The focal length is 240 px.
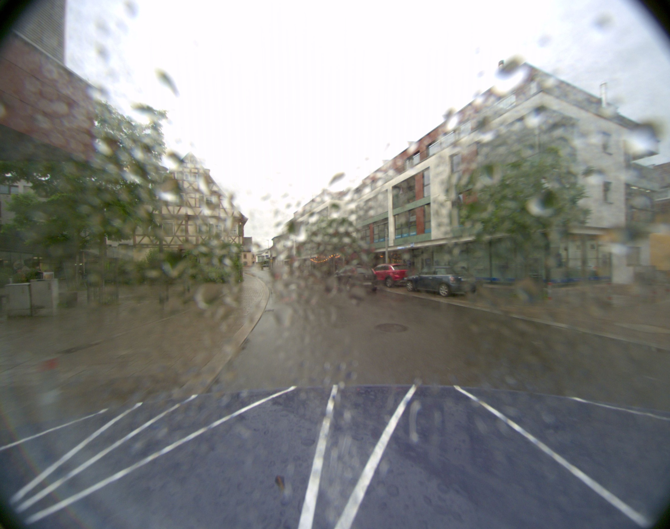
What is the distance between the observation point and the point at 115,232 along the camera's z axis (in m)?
14.9

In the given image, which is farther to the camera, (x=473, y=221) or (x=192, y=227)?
(x=192, y=227)

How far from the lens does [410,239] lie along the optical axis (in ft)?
68.2

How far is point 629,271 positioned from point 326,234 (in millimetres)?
22403

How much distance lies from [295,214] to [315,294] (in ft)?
129

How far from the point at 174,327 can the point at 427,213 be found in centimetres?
1869

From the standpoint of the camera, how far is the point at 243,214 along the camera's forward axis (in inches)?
1020

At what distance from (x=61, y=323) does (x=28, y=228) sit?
39.5 ft

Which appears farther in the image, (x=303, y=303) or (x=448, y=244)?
(x=448, y=244)

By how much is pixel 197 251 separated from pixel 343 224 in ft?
50.5

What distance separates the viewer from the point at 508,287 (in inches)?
579

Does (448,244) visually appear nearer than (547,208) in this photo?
No

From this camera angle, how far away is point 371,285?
1183cm

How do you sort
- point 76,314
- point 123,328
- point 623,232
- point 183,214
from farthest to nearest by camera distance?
point 183,214 → point 623,232 → point 76,314 → point 123,328

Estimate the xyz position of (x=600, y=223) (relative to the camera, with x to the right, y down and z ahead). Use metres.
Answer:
(15.30, -2.55, 13.60)

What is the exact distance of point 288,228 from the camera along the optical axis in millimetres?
47008

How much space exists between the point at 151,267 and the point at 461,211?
24.6 metres

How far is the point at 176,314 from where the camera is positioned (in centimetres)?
806

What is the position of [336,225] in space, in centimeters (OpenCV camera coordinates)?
(7, -423, 2382)

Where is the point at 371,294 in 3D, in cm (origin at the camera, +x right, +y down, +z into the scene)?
(180, 143, 1222)

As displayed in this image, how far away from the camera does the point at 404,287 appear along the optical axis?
15.9 meters

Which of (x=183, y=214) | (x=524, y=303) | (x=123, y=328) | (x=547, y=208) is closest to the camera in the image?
(x=123, y=328)

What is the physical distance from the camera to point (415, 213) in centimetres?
2062
